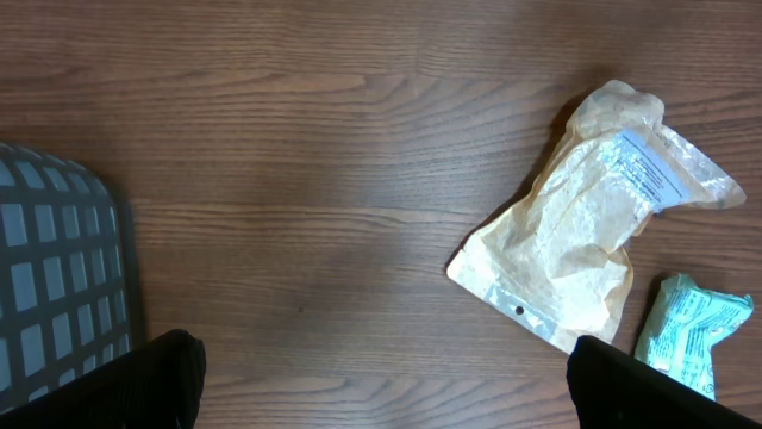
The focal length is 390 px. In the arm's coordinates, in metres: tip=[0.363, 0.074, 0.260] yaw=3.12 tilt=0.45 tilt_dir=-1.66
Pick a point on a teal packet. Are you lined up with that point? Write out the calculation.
Teal packet: at (697, 315)
Where the gripper would land: (372, 248)
Gap right in the picture ≈ 0.288 m
Gap up in the picture ≈ -0.056 m
Picture right, in the arm's axes = (cos(yaw), sin(yaw)) = (cos(3.12), sin(3.12)) = (-1.000, 0.022)
Picture up, in the arm's axes = (-sin(yaw), cos(yaw)) = (-0.022, -1.000)
Move = gap right × picture right + gap up × picture up = 0.288 × (-1.000, 0.022) + (-0.056) × (-0.022, -1.000) = (-0.287, 0.062) m
Target = tip + move = (0.363, 0.074) + (-0.287, 0.062) = (0.076, 0.136) m
Distance to move = √((-0.287)² + 0.062²) = 0.294 m
Lined up (within 0.02 m)? 0.294 ≥ 0.02, so no
